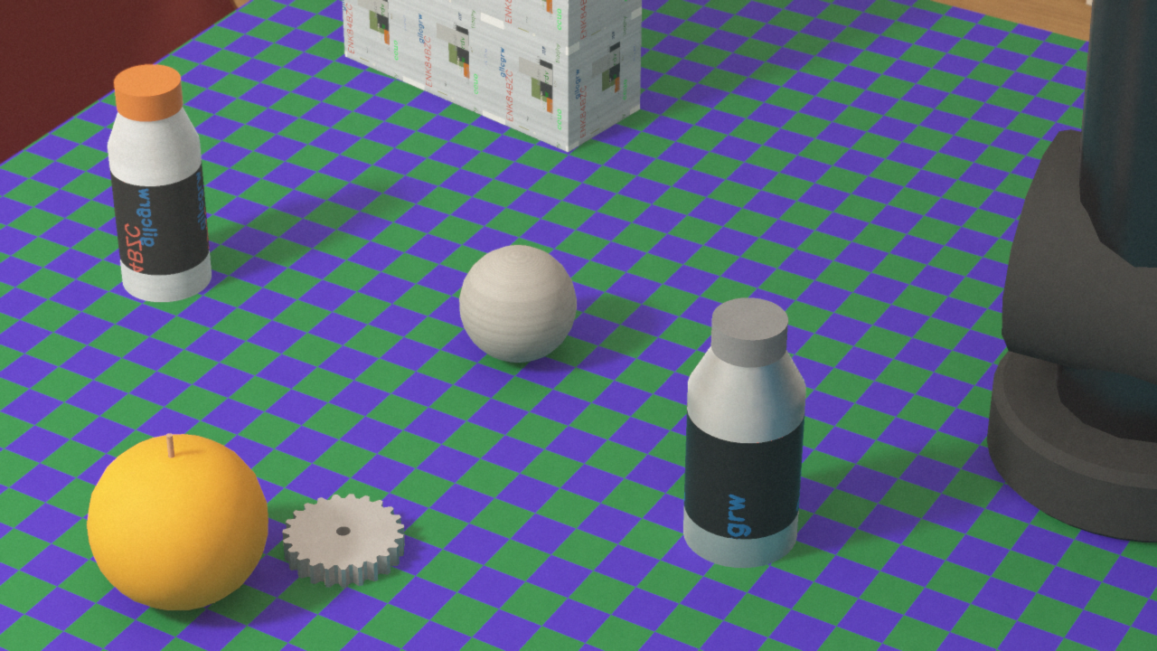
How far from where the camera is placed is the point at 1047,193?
3.518 feet

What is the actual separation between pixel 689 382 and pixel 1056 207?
0.536ft

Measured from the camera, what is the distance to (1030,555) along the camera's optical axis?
109.6cm

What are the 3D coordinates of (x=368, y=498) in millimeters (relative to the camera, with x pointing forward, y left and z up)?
(1111, 88, -72)

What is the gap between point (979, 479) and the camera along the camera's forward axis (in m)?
1.138

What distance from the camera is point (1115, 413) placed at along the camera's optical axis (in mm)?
1100

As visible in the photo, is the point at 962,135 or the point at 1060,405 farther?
the point at 962,135

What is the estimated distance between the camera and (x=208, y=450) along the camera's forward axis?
104.8cm

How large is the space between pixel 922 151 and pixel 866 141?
1.17 inches

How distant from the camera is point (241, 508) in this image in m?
1.039

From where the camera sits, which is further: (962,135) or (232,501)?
(962,135)

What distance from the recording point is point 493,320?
1179 mm

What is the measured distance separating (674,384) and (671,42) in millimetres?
325

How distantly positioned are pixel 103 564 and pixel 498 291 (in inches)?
9.05

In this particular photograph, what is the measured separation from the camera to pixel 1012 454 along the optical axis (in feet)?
3.671

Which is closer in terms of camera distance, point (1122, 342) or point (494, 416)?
point (1122, 342)

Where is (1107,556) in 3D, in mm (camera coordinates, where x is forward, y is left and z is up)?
(1096, -218, -95)
